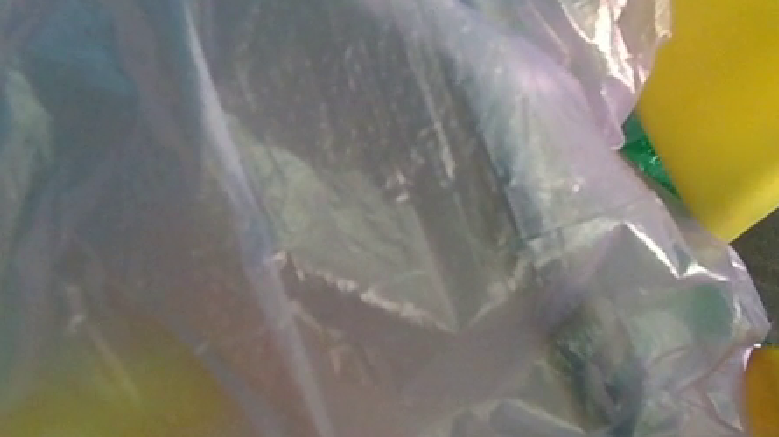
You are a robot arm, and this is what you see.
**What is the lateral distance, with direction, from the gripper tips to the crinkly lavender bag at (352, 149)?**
0.013 meters left.

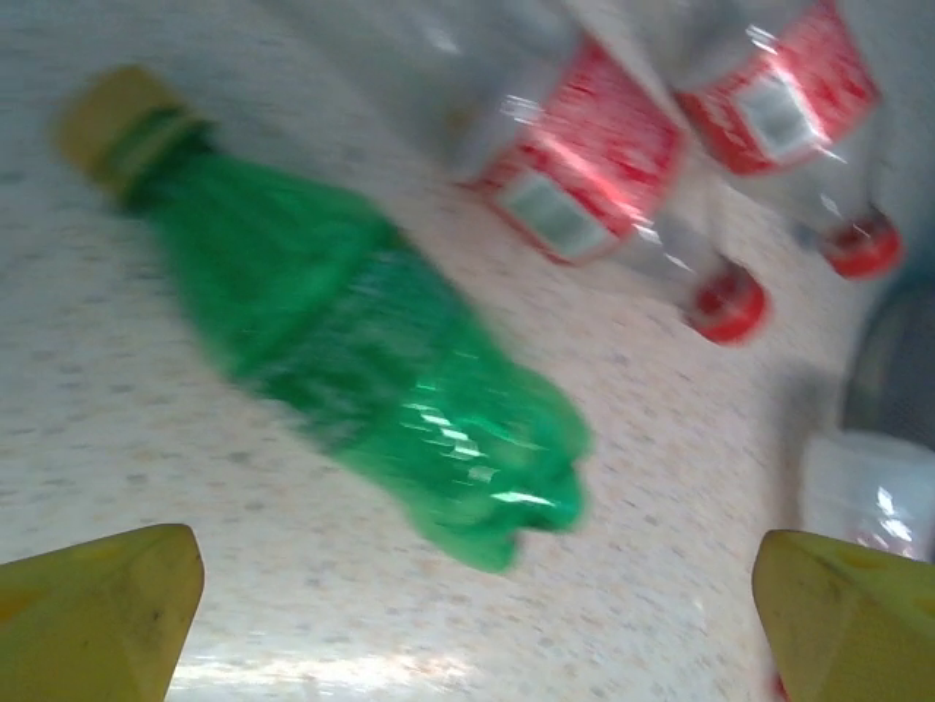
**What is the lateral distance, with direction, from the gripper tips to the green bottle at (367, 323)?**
0.025 meters left.

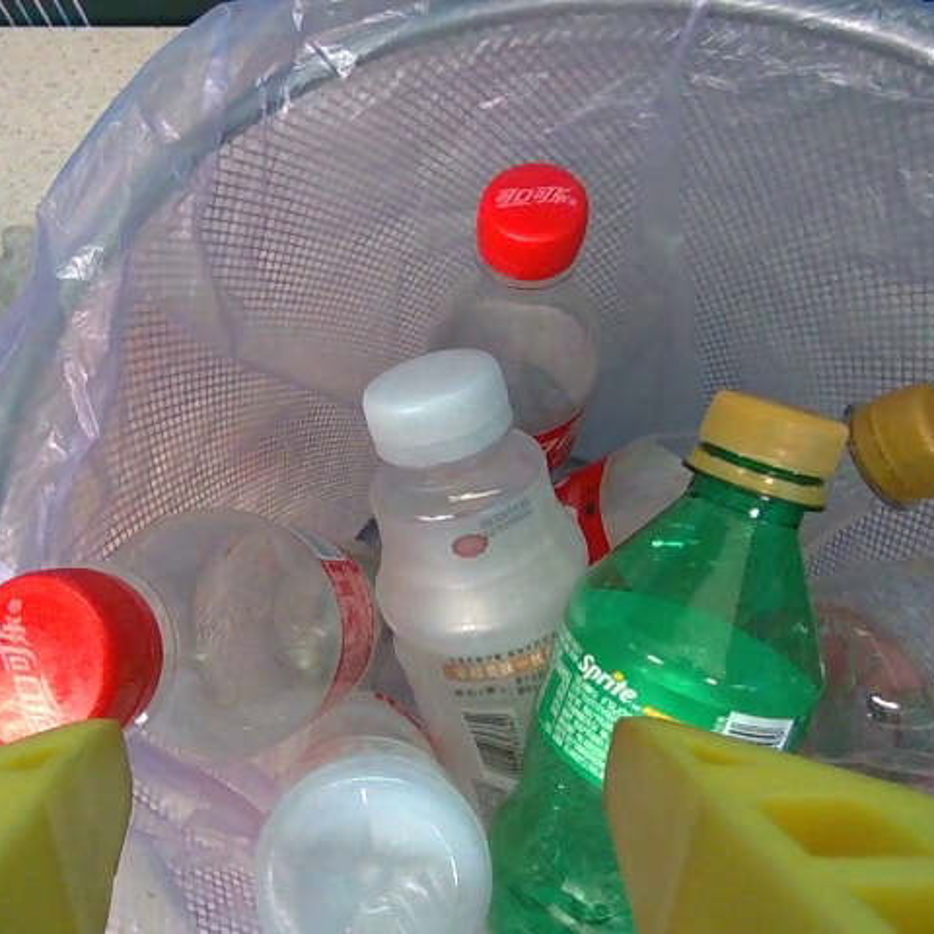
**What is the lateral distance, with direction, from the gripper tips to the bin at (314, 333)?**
0.016 meters left.

